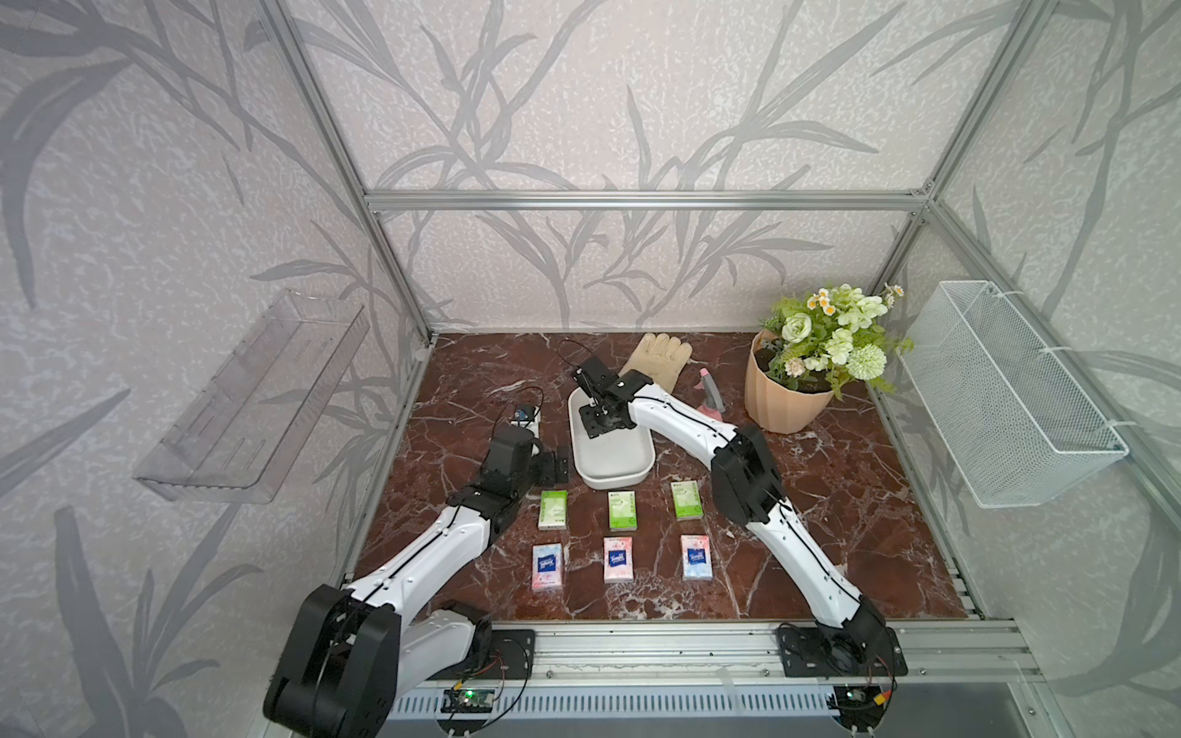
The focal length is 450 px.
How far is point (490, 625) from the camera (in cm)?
69.1
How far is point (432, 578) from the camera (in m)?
0.501
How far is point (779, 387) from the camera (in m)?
0.890
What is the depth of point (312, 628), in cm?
41.5
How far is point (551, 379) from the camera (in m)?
1.126
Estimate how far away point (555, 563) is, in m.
0.820
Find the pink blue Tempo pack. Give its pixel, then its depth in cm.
(547, 559), 82.1 cm
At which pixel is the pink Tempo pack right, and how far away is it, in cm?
(617, 550), 83.4 cm
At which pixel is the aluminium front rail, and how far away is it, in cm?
(628, 655), 76.1 cm
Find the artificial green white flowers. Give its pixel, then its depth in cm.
(798, 339), 86.0 cm
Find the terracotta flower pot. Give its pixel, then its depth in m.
(779, 408), 0.913 m
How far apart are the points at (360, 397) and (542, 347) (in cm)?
43.5
